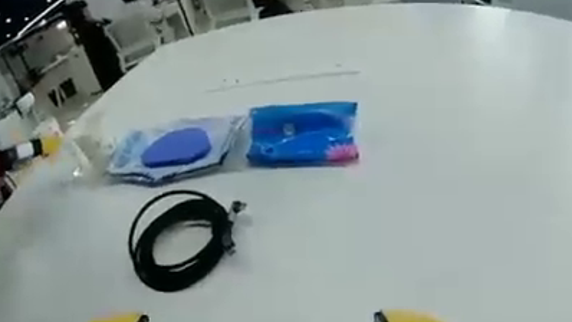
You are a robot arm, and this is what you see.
* **physical length of the blue packet:** 122 millimetres
* **depth to the white table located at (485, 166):** 259 millimetres
* **distance camera to the blue disc:** 412 millimetres
